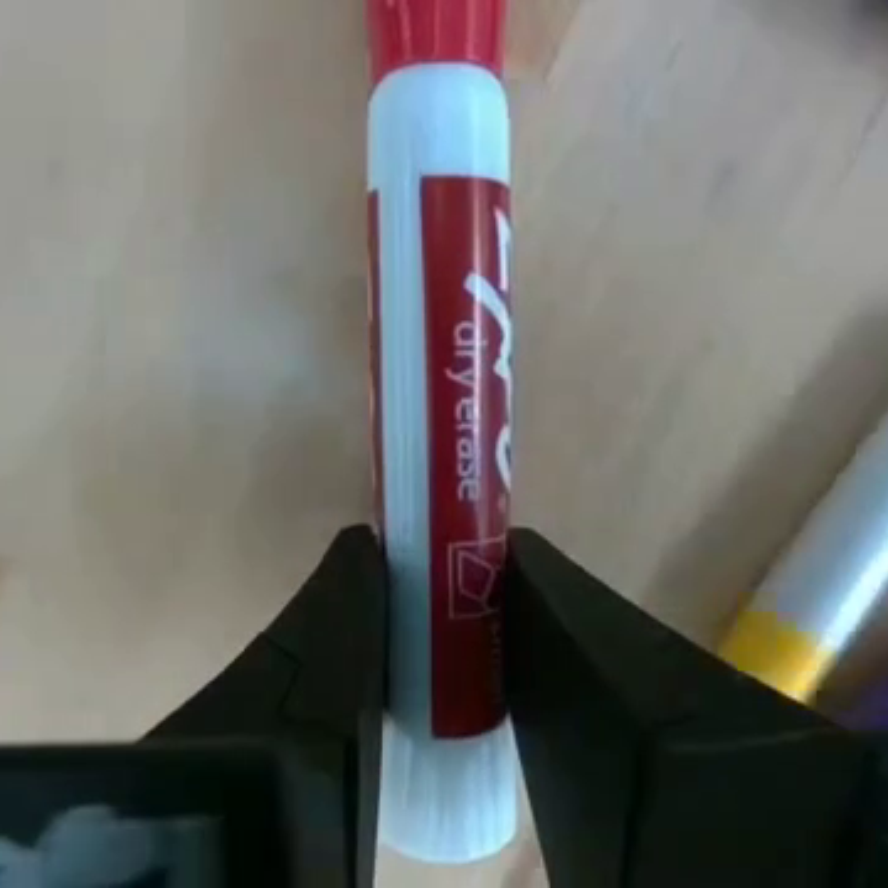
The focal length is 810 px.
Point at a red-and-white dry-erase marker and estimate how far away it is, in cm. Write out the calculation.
Location: (440, 102)
Edge pixels: (374, 432), (509, 430)
Apparent size = √((509 - 374)² + (432 - 430)²) = 135 px
True size ≈ 1.6 cm
Depth = focal length × true size / apparent size = 810 × 1.6 / 135 = 9.6 cm
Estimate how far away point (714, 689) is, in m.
0.066
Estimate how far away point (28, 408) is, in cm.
11.2
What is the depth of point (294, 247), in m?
0.108
